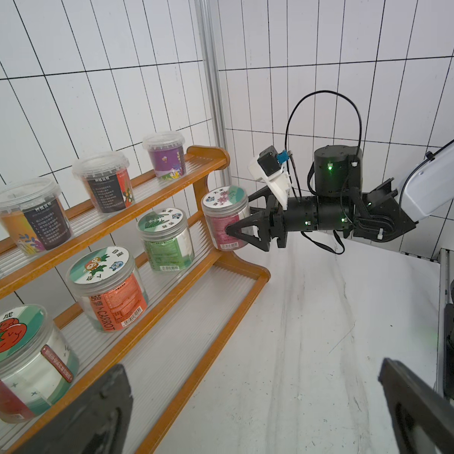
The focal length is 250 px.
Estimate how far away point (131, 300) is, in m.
0.354
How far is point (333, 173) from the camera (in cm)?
35.6
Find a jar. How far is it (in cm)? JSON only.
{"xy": [104, 281], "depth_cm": 31.6}
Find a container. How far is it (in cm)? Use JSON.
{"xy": [14, 361], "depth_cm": 24.8}
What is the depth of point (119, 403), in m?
0.090
